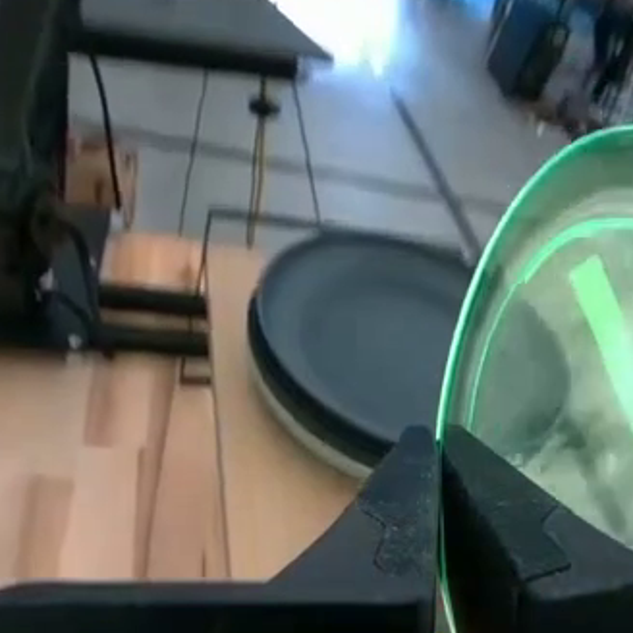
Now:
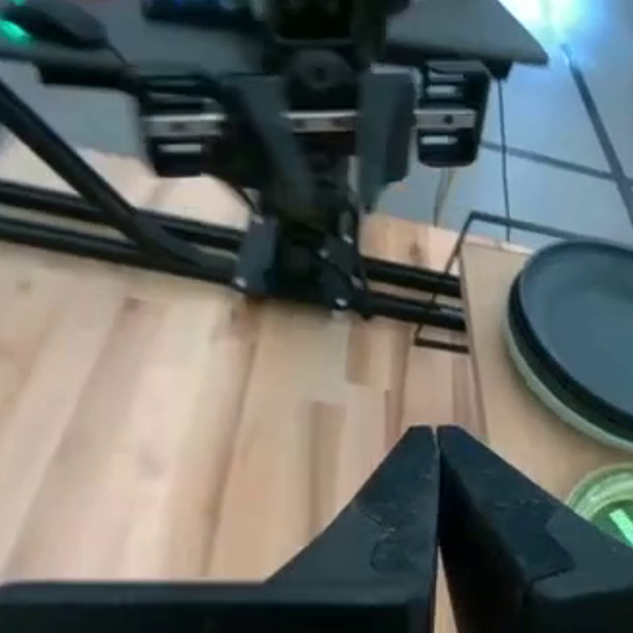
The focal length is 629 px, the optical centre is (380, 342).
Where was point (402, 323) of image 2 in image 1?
[163, 358]
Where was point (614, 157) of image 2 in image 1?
[441, 177]
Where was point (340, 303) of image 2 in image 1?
[73, 343]
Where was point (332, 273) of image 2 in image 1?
[61, 305]
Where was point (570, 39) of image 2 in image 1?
[389, 73]
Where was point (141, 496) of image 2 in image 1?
out of view
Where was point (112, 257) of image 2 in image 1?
out of view
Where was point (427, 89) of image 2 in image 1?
moved
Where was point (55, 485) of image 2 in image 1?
out of view
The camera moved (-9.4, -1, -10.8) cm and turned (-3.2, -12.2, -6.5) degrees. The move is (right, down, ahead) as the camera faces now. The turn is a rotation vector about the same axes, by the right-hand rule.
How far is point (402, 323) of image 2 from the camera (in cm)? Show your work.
In image 1: (163, 358)
Lens distortion: small
Corrected for the turn = (163, 358) rotated by (3.2, 12.2, 6.5) degrees = (306, 307)
Shift in x = 306 − 402 = -96 px
Pixels from centre = 306 − 380 = -74 px
Depth = (focal length × move right − pixels from centre × move ahead) ÷ shift = (629 × (-9.4) − (-74) × (-10.8)) ÷ (-96) = (-5912.6 − 799.2) ÷ (-96) = -6711.8 ÷ (-96) = 69.9 cm
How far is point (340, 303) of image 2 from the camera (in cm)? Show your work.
In image 1: (73, 343)
Lens distortion: small
Corrected for the turn = (73, 343) rotated by (3.2, 12.2, 6.5) degrees = (228, 284)
Shift in x = 228 − 340 = -112 px
Pixels from centre = 228 − 380 = -152 px
Depth = (focal length × move right − pixels from centre × move ahead) ÷ shift = (629 × (-9.4) − (-152) × (-10.8)) ÷ (-112) = (-5912.6 − 1641.6) ÷ (-112) = -7554.2 ÷ (-112) = 67.4 cm
